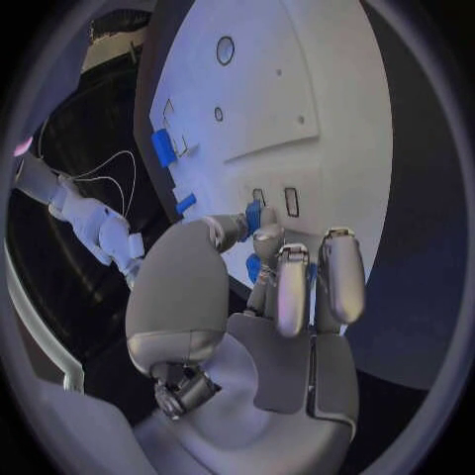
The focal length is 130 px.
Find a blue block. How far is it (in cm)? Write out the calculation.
Pixel: (160, 139)
Edge pixels: (157, 131), (170, 164)
Size in the image = √((170 - 157)² + (164 - 131)²) = 35 px
Real size ≈ 5.9 cm
Distance from the camera = focal length × real size / size in the image = 130 × 5.9 / 35 = 21.9 cm
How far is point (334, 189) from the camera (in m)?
0.08
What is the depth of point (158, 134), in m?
0.20
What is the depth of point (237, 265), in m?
0.29
